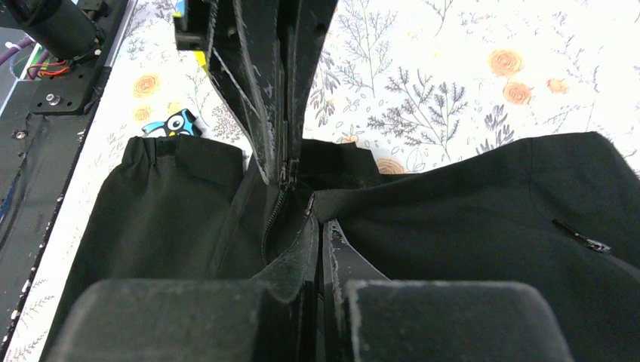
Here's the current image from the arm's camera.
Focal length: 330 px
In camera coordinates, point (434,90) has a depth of 33.5cm.
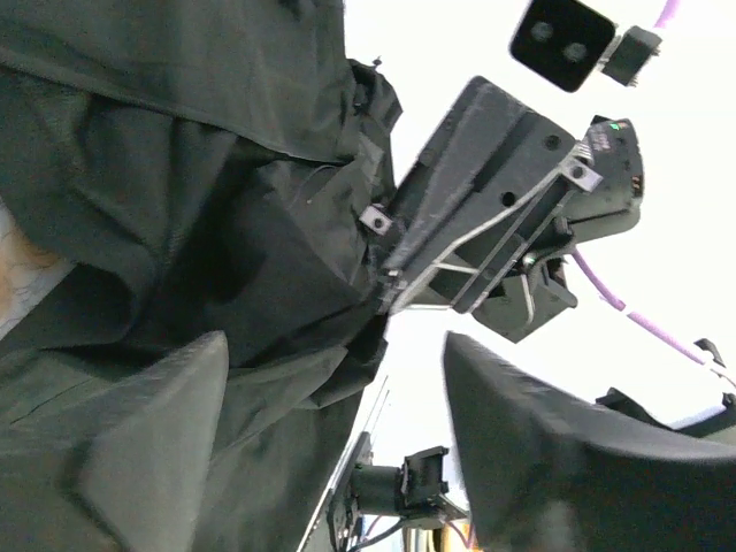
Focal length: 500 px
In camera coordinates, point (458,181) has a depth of 22.3cm.
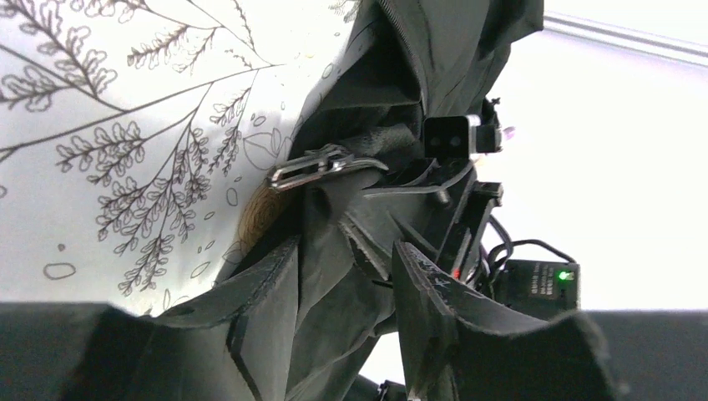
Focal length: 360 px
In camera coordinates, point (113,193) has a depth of 8.3cm.
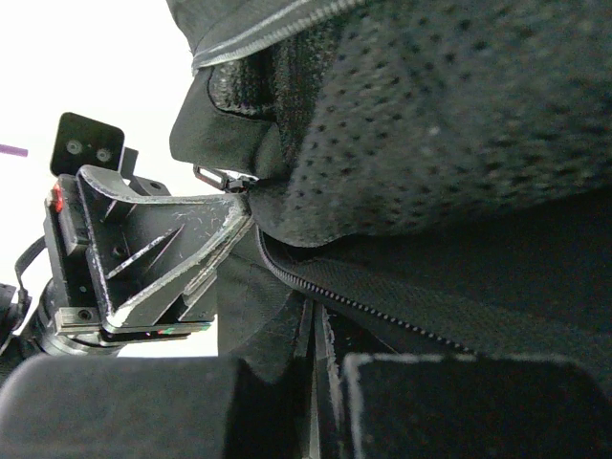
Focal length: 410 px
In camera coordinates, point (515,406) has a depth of 3.1cm.
